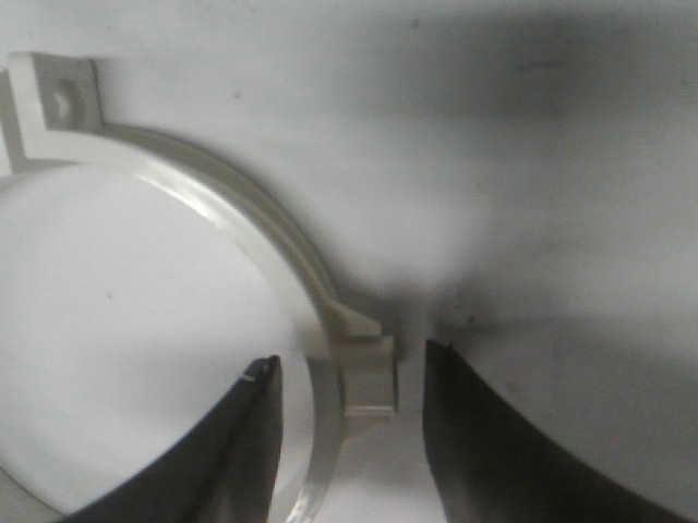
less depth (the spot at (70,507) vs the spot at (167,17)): the spot at (167,17)
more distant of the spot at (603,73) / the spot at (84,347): the spot at (84,347)
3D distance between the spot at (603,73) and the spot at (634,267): 4.3 cm
